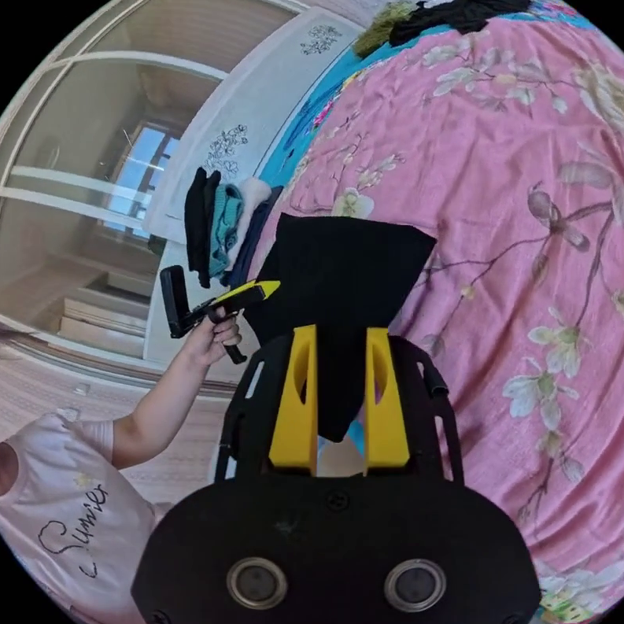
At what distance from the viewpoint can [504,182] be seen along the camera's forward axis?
11.9cm

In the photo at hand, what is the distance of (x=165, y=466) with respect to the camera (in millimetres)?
834

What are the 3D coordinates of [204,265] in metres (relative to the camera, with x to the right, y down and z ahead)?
(-0.328, -0.142, 0.626)

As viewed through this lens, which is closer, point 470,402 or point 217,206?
point 470,402

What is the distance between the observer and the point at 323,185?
0.373 meters

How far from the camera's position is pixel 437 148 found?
0.184 m

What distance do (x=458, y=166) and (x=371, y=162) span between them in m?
0.147

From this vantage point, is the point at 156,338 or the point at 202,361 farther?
the point at 156,338

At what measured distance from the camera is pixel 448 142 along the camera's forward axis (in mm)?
173

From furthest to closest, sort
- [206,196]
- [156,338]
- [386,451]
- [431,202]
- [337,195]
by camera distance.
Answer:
[156,338]
[206,196]
[337,195]
[431,202]
[386,451]

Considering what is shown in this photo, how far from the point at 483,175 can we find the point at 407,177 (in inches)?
3.63

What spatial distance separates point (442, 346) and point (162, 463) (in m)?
1.354

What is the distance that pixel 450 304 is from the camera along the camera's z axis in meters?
0.153

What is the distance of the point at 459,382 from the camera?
0.129 meters

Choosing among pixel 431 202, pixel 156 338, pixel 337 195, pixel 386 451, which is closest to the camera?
pixel 386 451

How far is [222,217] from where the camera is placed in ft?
1.842

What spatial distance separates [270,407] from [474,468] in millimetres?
140

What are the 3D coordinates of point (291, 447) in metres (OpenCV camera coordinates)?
(-0.007, 0.042, 0.061)

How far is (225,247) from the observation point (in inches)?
24.07

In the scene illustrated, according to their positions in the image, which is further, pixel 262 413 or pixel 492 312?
pixel 492 312

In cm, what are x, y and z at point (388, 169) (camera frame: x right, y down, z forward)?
(9.3, -18.5, 24.0)

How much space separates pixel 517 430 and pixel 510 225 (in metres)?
0.144

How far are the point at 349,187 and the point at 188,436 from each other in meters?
1.458
